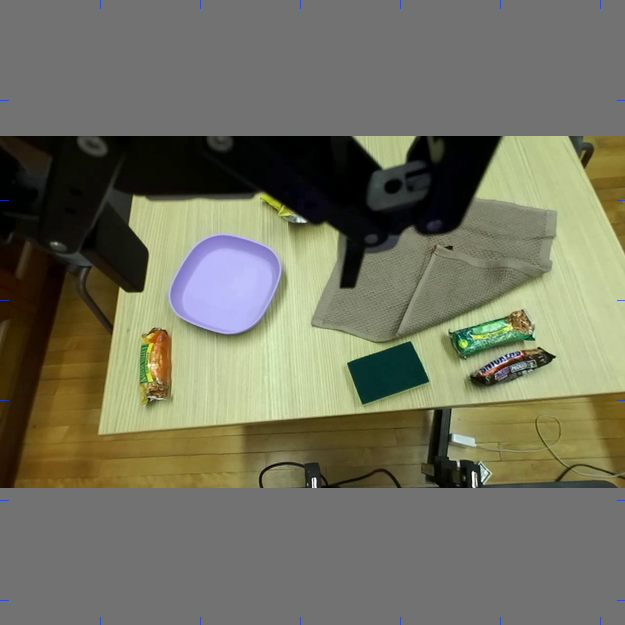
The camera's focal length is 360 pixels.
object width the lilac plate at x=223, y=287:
17.9 centimetres
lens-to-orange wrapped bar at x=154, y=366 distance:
58.0 centimetres
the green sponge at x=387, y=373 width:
7.0 centimetres
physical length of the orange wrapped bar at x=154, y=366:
12.1 centimetres
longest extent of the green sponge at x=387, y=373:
11.1 centimetres
